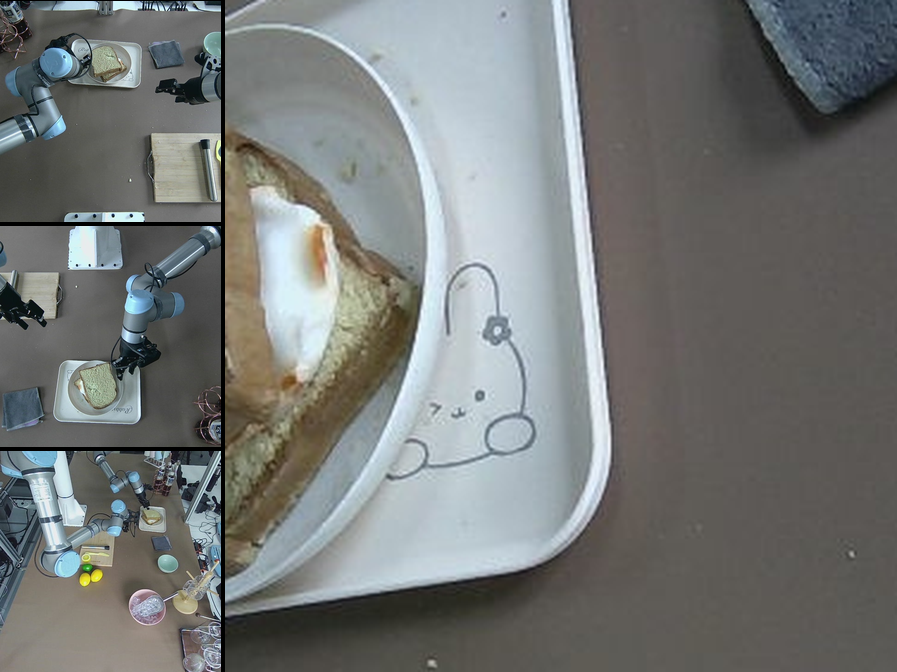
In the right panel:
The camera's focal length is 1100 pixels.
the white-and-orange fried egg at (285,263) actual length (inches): 2.3
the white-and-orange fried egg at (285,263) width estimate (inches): 1.0
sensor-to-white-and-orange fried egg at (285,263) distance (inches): 13.5
